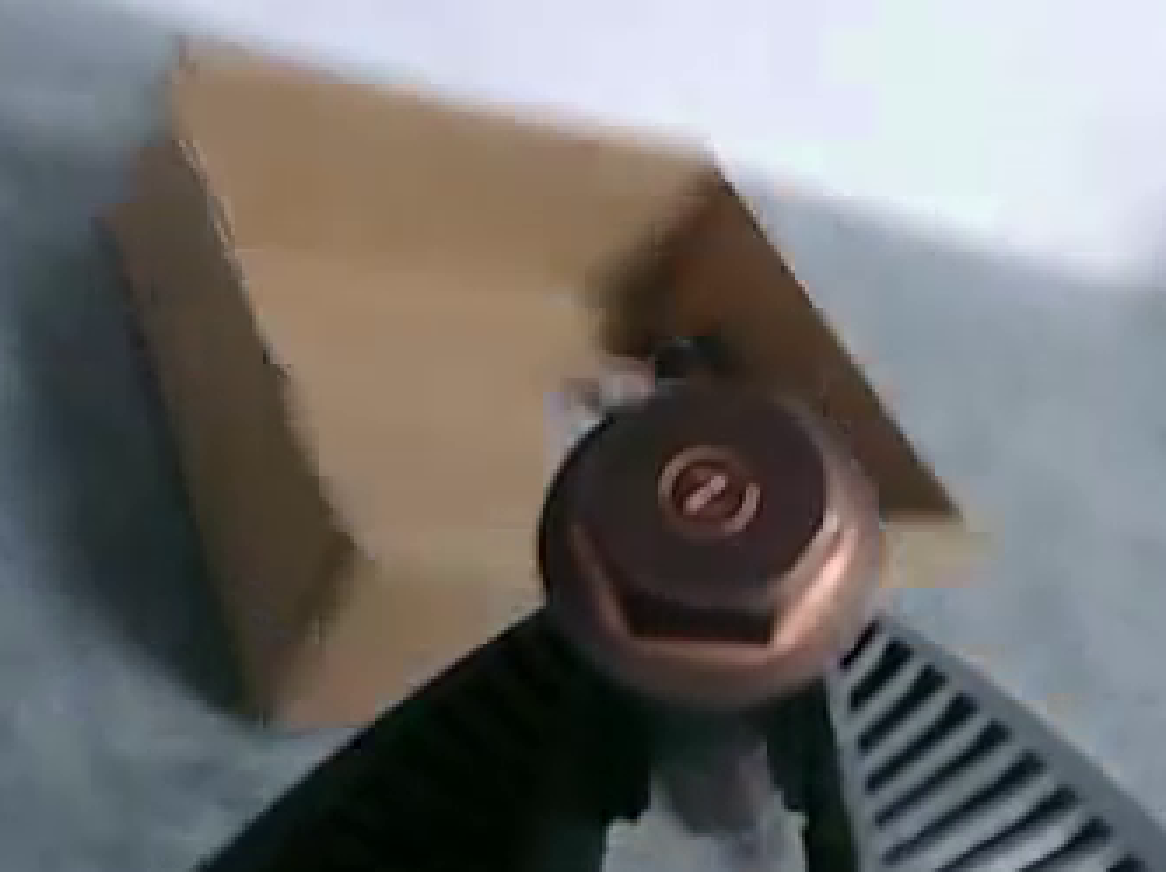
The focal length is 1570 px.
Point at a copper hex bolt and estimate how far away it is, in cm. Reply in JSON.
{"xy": [709, 523], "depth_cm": 10.2}
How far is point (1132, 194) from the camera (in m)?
0.637
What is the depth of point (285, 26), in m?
0.477
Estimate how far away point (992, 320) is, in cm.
58.2
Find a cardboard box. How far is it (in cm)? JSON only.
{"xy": [383, 278], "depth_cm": 41.2}
